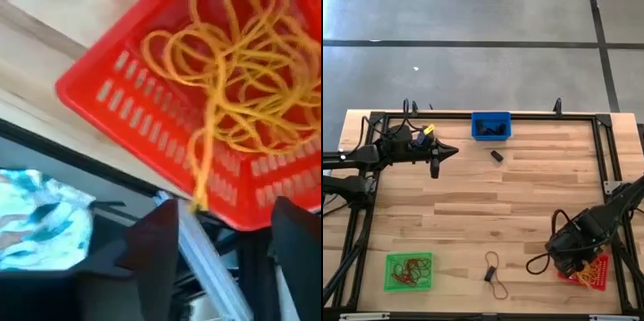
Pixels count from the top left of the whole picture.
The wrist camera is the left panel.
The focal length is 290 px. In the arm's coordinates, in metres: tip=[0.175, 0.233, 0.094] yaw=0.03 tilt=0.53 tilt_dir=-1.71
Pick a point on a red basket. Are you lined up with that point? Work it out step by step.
Red basket: at (177, 152)
Going straight down, the gripper lands at: (235, 71)
Gap right in the picture ≈ -0.031 m
Gap up in the picture ≈ -0.035 m
Picture right, in the arm's axes = (cos(yaw), sin(yaw)) = (cos(0.03), sin(0.03)) = (1.000, 0.030)
Picture up, in the arm's axes = (-sin(yaw), cos(yaw)) = (-0.030, 1.000)
Move = gap right · picture right + gap up · picture up = -0.031 · (1.000, 0.030) + (-0.035) · (-0.030, 1.000) = (-0.030, -0.036) m
New position = tip + move = (0.175, 0.233) + (-0.030, -0.036) = (0.145, 0.197) m
Distance to move = √((-0.030)² + (-0.036)²) = 0.047 m
Lined up (within 0.02 m)? 0.047 ≥ 0.02, so no
